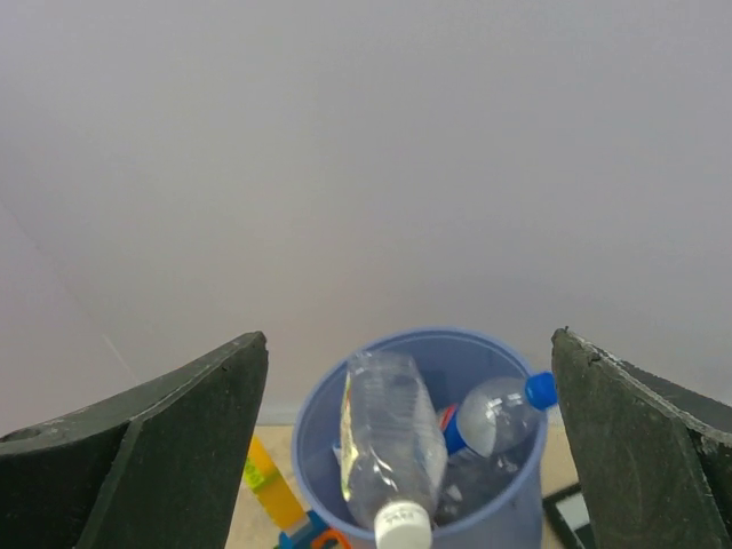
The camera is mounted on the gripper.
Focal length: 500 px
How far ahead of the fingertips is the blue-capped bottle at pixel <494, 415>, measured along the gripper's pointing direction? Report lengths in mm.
145 mm
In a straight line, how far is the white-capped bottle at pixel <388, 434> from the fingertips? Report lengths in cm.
29.0 cm
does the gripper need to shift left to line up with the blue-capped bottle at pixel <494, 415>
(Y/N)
N
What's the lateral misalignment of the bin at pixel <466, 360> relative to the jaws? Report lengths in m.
right: 0.066 m
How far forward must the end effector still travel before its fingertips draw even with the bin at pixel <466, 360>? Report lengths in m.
0.243 m
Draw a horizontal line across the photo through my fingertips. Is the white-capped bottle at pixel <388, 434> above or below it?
below
